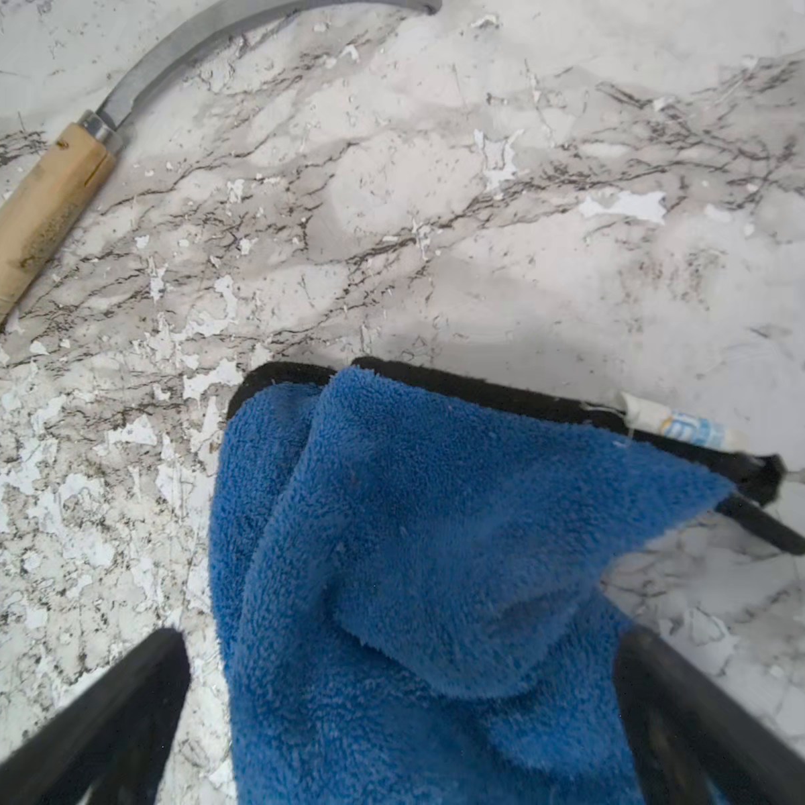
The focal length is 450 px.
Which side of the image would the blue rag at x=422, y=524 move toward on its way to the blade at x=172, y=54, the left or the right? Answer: left
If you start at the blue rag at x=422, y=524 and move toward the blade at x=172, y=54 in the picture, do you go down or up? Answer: up
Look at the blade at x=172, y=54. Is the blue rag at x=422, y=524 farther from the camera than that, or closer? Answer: closer
